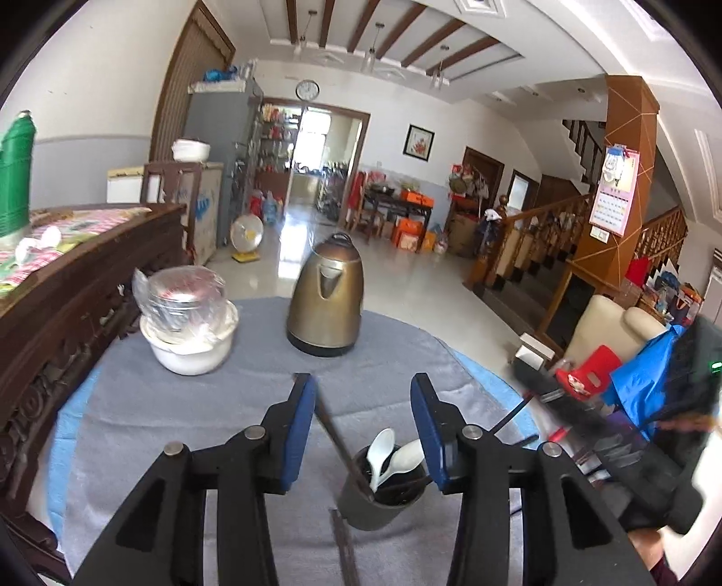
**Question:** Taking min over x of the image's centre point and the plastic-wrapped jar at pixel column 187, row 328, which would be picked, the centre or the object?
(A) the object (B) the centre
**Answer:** (A) the object

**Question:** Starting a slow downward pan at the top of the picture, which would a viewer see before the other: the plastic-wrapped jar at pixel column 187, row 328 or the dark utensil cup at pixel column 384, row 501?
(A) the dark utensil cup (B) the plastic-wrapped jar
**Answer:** (B) the plastic-wrapped jar

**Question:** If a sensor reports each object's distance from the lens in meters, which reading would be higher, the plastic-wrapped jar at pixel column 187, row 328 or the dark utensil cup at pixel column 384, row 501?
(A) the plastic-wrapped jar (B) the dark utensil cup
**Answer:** (A) the plastic-wrapped jar

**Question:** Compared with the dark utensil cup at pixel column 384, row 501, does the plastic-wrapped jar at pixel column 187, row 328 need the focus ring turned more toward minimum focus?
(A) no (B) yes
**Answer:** (A) no

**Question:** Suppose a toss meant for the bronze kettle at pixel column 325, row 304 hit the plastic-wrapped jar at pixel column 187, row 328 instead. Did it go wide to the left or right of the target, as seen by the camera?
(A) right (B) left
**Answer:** (B) left

